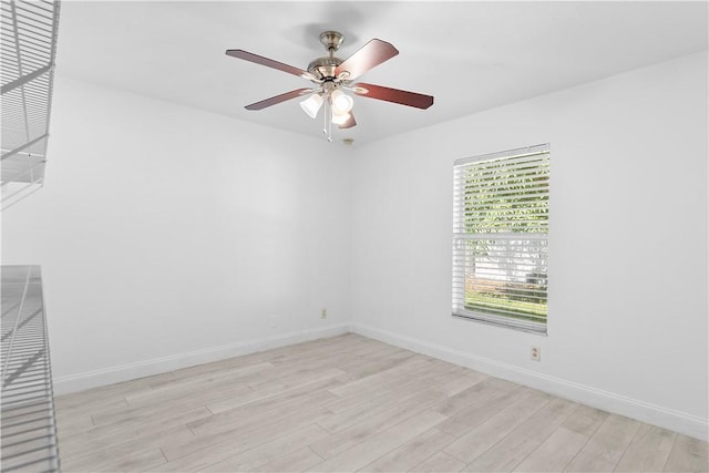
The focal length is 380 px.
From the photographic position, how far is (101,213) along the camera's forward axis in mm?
3014

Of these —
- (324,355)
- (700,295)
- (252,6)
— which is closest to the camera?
(252,6)

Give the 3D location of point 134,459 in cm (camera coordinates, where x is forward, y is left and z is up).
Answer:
(208, 119, -121)

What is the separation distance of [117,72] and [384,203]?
2755 millimetres

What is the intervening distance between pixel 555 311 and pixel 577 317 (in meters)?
0.16

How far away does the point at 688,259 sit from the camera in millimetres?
2408

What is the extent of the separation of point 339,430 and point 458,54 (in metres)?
2.49

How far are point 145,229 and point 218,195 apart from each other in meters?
0.72

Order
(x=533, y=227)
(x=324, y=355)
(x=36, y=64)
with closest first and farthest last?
(x=36, y=64)
(x=533, y=227)
(x=324, y=355)

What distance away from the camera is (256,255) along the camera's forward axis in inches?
155

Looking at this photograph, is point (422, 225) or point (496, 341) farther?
point (422, 225)

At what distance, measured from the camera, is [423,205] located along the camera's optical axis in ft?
13.1

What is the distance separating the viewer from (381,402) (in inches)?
110

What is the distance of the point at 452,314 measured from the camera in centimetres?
371

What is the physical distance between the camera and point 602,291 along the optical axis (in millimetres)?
2762

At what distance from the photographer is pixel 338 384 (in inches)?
122

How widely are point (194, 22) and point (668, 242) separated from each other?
3.19 metres

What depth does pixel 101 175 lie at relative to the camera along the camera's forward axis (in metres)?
3.02

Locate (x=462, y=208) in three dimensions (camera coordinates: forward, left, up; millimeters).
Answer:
(3709, -1048, 269)

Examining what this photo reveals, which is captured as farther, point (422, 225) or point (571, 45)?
point (422, 225)

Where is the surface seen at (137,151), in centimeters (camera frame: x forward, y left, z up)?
(319, 181, 71)

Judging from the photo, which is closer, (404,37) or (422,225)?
(404,37)

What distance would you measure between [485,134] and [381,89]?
1.67 m
